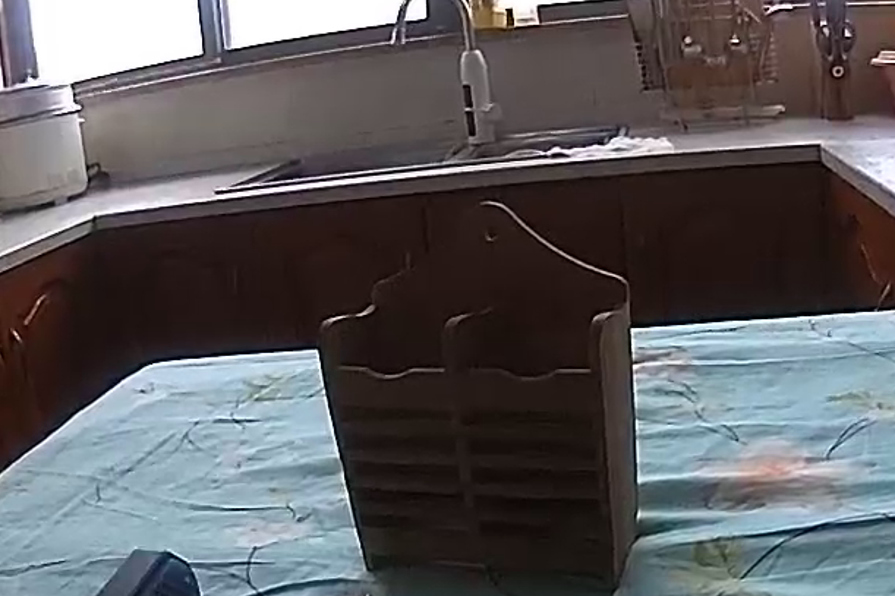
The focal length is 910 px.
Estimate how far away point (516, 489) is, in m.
0.436
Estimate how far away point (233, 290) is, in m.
1.666
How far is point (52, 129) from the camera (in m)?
1.899
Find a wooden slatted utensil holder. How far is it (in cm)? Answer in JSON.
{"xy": [481, 385], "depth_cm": 42.4}
